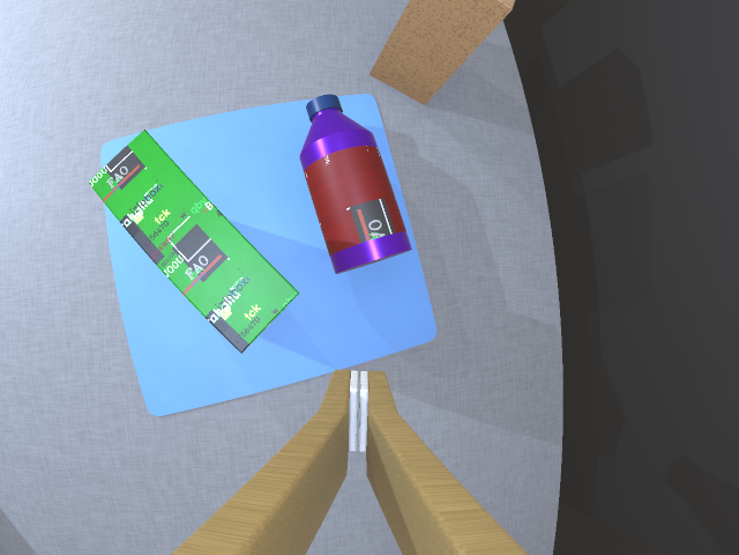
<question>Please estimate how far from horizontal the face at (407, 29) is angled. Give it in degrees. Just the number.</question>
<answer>90</answer>
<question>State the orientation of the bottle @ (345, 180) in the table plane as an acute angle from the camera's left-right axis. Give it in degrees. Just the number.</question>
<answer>71</answer>
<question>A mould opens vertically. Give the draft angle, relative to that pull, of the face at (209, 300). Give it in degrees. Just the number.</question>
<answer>90</answer>
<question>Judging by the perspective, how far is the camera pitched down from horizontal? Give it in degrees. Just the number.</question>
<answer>73</answer>
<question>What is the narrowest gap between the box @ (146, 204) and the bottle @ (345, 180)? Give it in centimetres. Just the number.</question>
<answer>5</answer>
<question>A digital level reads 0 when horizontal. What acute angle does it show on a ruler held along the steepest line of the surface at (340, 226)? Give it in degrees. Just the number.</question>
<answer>48</answer>
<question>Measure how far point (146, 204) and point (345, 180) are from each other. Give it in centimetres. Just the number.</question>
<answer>16</answer>
